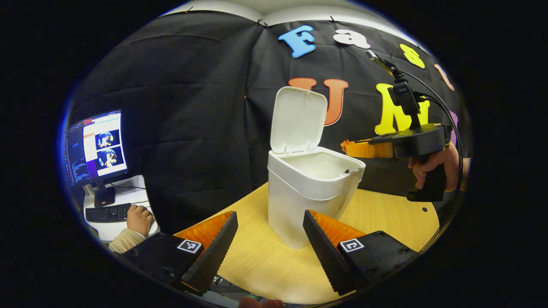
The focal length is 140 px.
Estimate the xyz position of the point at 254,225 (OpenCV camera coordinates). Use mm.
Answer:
(-64, 255, 401)

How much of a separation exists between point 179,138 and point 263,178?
60.2 centimetres

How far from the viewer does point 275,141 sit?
0.338 meters

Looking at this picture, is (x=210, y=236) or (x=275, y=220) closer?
(x=210, y=236)

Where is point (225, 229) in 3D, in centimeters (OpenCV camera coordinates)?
(-4.2, 7.1, 9.9)

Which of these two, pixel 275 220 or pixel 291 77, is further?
pixel 291 77

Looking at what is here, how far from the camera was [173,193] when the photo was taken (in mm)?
641

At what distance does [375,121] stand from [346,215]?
0.493 meters

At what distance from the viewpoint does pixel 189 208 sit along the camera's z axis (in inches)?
28.48

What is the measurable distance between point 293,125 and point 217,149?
0.551 m

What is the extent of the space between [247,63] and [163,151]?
762 millimetres

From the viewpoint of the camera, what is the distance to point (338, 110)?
1.882ft

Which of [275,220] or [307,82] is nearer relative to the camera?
[275,220]

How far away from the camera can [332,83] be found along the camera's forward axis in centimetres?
54.2

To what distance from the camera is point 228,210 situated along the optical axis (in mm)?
450

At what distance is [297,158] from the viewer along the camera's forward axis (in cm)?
38.2

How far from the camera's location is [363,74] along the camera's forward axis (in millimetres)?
440

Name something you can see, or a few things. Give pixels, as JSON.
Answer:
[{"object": "wooden desktop", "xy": [266, 265]}]
